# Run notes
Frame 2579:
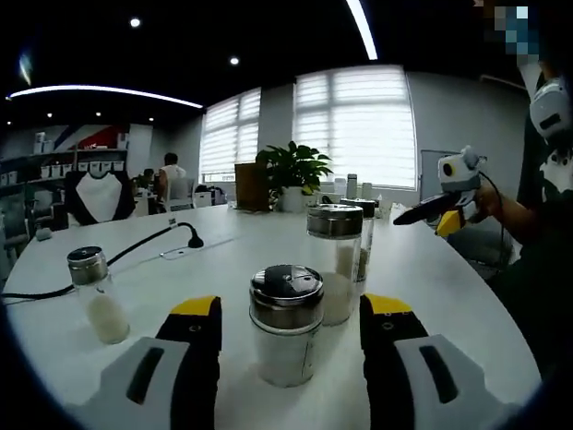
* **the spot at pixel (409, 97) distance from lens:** 1.806 metres.
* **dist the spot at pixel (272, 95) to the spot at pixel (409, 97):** 2.098 metres.
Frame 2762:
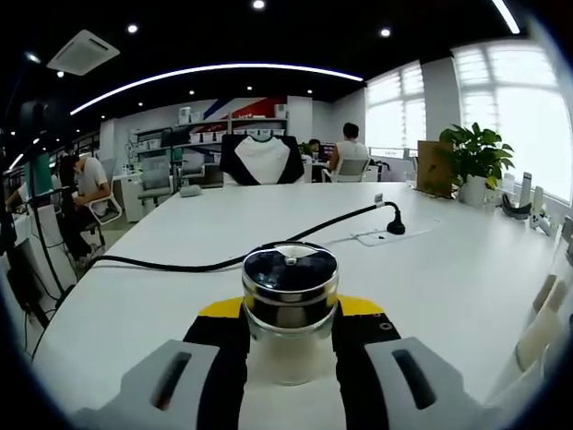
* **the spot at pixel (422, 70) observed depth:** 1.749 metres.
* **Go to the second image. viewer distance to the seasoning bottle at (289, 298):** 0.070 metres.
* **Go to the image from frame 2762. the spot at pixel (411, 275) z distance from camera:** 0.195 metres.
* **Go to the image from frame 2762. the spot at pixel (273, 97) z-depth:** 4.430 metres.
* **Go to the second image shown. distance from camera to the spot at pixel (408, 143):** 2.589 metres.
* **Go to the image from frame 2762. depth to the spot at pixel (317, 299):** 0.074 metres.
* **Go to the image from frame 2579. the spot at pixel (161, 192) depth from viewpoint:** 2.098 metres.
